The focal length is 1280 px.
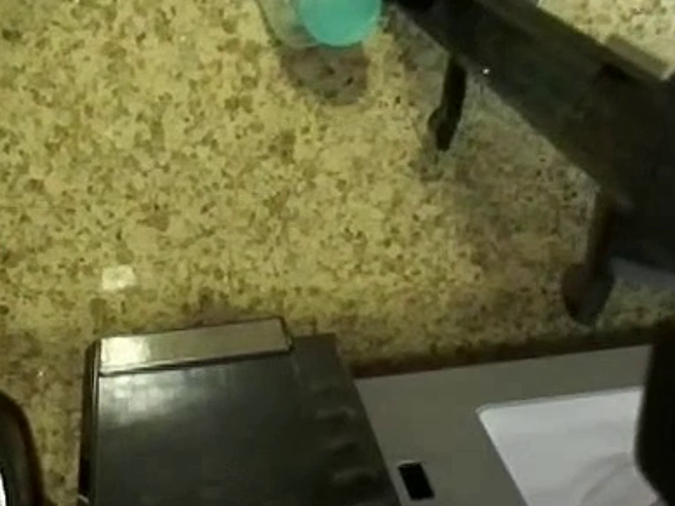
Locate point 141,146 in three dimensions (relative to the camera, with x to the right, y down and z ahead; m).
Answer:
(-0.076, -0.041, 0.492)

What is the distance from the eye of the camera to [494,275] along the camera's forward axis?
1.756 ft

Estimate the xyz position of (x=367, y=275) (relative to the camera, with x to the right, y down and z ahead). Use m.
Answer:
(0.010, 0.009, 0.527)

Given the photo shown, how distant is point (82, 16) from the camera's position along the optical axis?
471mm

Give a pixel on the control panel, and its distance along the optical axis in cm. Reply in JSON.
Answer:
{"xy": [218, 472], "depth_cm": 40.1}

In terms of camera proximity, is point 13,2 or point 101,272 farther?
point 101,272

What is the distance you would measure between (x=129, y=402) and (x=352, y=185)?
0.424ft

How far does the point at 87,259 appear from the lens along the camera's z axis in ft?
1.656

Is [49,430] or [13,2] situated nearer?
[13,2]

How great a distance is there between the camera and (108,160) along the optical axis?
49.2 cm

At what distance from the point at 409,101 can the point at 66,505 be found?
22.3 centimetres

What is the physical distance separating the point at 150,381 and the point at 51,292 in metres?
0.073

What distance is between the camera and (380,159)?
510 mm

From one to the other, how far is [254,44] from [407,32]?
5.7cm

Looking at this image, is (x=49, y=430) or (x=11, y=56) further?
(x=49, y=430)

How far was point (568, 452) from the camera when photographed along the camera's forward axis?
0.482m

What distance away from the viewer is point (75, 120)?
0.484 meters

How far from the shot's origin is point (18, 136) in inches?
18.99
